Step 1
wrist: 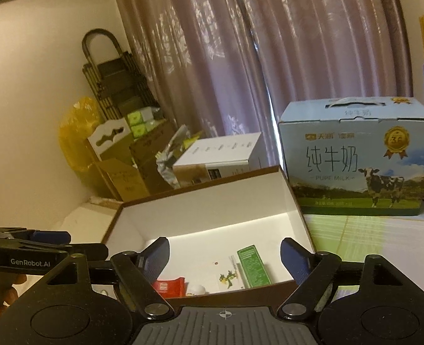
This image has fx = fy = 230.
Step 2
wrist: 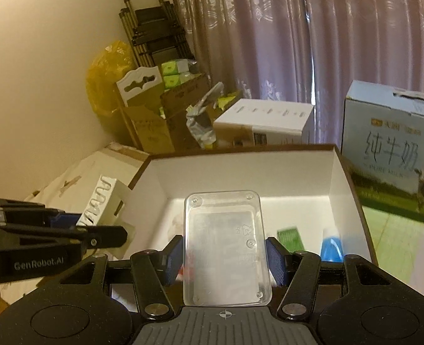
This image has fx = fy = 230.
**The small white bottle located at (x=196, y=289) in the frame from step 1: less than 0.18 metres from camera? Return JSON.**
{"answer": false}

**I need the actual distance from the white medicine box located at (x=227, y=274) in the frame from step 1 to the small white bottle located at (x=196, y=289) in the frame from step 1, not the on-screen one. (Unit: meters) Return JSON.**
{"answer_m": 0.057}

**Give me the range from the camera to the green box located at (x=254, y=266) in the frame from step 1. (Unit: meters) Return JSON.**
{"answer_m": 0.317}

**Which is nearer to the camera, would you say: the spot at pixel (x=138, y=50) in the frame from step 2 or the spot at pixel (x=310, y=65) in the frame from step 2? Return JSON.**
{"answer": "spot at pixel (x=310, y=65) in the frame from step 2"}

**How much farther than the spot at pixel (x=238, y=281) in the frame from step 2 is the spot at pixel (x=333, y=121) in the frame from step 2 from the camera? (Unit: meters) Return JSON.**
{"answer_m": 1.140}

